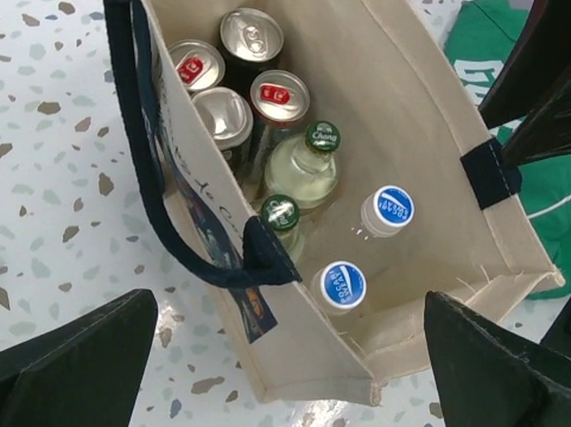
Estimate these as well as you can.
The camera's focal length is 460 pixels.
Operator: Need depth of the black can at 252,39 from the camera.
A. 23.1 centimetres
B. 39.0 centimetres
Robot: B
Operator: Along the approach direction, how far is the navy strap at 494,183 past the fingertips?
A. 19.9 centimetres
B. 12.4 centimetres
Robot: B
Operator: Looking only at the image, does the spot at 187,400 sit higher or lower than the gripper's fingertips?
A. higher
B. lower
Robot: B
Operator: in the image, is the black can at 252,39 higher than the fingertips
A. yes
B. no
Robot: A
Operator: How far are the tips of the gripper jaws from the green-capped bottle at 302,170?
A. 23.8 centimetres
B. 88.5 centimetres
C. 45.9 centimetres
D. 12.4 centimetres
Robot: A
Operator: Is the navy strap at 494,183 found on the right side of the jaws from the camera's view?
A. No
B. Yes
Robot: B
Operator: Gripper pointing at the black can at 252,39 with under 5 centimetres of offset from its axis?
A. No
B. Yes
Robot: A
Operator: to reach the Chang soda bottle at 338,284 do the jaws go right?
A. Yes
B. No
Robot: A
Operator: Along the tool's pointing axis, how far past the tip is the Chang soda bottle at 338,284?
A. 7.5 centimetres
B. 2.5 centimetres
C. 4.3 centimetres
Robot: A
